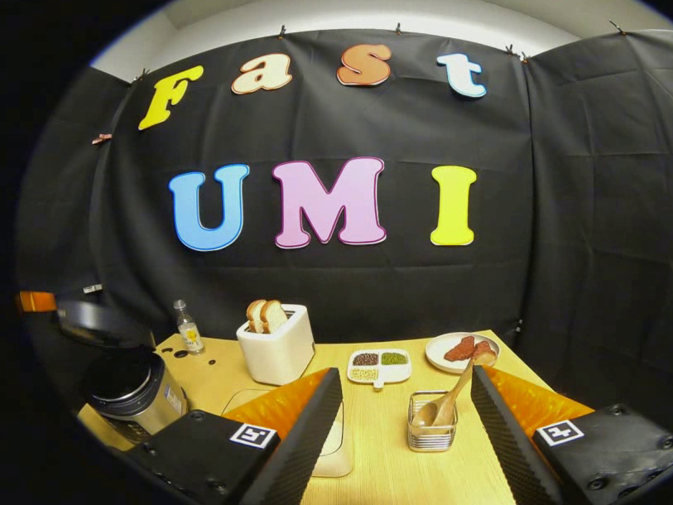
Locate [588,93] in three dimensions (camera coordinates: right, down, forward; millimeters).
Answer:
(901, -739, 483)

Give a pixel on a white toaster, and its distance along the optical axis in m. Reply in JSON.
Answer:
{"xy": [276, 349], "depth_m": 0.546}

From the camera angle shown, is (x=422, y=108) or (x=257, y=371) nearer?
(x=257, y=371)

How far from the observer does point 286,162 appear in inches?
32.57

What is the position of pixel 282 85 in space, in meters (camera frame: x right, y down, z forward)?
(-0.251, -0.686, 0.794)

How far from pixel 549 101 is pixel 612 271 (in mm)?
859

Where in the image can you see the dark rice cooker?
(133, 391)

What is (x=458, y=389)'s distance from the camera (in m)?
0.327

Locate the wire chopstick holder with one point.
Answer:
[431, 434]

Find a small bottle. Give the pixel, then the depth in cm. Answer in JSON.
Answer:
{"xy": [186, 332], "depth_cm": 69.6}

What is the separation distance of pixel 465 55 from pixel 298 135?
0.889 metres

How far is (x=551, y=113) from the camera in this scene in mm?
689

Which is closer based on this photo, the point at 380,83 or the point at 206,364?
the point at 206,364

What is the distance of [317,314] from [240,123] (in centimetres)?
80.3

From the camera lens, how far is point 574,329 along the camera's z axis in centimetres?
62.6

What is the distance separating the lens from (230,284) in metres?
0.872

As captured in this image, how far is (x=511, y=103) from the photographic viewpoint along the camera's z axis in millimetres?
799

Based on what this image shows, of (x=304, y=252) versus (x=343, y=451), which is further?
(x=304, y=252)

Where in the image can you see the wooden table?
[404,487]

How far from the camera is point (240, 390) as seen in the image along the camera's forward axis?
54.7cm

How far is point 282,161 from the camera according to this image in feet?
2.715

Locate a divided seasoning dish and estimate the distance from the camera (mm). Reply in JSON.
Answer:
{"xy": [379, 365], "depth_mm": 614}

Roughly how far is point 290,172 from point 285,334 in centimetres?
55.6
